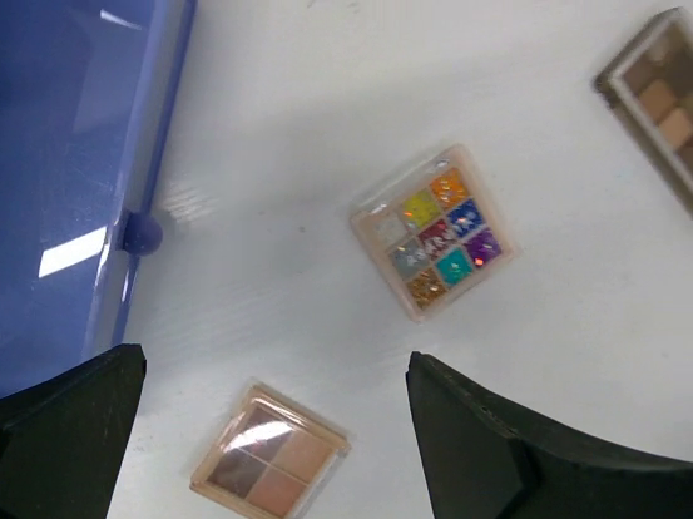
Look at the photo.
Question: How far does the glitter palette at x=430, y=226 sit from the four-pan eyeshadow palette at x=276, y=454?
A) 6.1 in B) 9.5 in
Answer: A

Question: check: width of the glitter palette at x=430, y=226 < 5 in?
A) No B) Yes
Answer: B

